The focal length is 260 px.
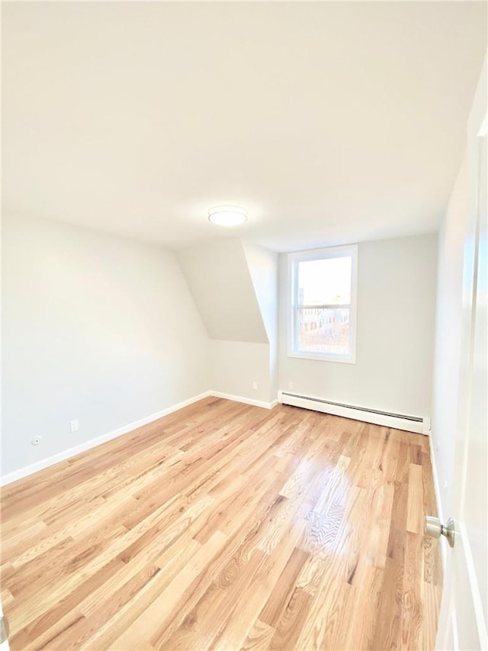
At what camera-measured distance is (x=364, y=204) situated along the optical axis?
2.07 metres

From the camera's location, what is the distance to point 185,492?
2.07m

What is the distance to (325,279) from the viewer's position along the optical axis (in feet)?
11.8

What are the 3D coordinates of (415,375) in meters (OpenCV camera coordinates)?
(1.99, 0.58, 2.98)

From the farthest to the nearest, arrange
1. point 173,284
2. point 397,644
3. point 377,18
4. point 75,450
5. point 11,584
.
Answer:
point 173,284 > point 75,450 > point 11,584 > point 397,644 > point 377,18

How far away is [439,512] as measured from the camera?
1794mm

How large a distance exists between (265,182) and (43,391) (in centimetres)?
264

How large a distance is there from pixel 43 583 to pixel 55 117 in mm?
2339

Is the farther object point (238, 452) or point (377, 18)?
point (238, 452)

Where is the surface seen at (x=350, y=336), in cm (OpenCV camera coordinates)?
(140, 15, 338)

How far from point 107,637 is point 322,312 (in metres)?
3.42

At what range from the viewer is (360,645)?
3.67 ft

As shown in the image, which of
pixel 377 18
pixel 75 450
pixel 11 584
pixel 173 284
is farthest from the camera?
pixel 173 284

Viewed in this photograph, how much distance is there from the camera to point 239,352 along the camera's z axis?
4.09 m

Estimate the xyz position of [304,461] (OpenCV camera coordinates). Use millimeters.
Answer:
(588, 1316, 2492)

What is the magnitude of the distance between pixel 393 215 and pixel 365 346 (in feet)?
5.24

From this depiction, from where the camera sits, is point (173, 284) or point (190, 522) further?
point (173, 284)

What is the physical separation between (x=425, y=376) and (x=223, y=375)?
9.00ft

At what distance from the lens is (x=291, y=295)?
151 inches

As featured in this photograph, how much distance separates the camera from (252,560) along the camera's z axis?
150 centimetres

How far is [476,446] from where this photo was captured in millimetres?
526

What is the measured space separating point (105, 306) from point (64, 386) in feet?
2.99

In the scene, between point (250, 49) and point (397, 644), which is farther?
point (397, 644)
